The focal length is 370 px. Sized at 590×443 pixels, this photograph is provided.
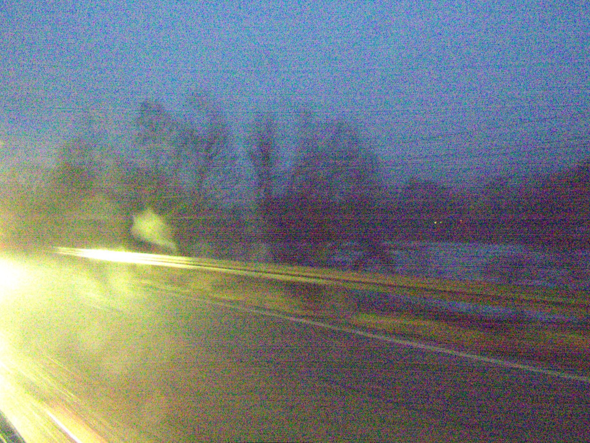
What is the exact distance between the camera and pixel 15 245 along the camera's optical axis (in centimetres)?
1795

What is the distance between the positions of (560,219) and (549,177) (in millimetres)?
5727

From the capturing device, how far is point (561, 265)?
3061 cm

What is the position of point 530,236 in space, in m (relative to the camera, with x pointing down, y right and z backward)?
(1.19, 19.94, -32.41)

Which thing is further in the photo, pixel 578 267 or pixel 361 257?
pixel 361 257

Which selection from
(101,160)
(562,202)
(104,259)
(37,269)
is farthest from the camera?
(101,160)

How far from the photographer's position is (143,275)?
11.0 metres

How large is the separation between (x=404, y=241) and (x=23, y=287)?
29.8 m

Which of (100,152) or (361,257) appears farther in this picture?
(100,152)

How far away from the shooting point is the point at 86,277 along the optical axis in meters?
11.1

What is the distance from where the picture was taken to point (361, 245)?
40881 mm

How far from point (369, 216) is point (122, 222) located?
43.7 metres

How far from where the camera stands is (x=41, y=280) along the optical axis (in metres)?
10.4

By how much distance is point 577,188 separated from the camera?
2766 centimetres

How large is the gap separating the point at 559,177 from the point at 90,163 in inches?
2860

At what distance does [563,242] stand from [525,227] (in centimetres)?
266

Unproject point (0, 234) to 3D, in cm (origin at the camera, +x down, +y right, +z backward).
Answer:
(191, -4609, -5511)

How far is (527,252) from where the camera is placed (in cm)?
2958

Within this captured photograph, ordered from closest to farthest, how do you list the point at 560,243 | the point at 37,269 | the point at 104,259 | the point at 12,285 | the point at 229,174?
the point at 12,285, the point at 104,259, the point at 37,269, the point at 560,243, the point at 229,174

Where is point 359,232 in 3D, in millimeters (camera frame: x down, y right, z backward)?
(1054, 6352, -36712)

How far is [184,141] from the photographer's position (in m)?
2.69

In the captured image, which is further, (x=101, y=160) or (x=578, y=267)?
(x=101, y=160)

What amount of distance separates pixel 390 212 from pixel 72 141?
7214 cm
